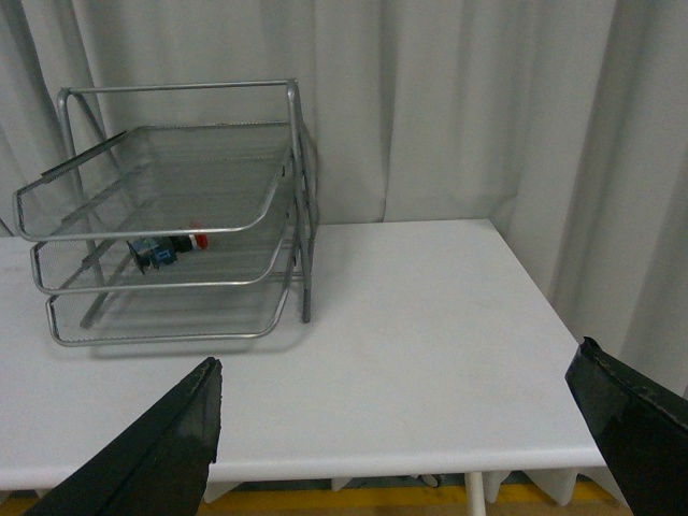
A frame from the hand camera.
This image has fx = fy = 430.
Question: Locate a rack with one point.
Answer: (301, 226)

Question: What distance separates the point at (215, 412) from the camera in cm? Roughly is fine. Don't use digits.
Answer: nine centimetres

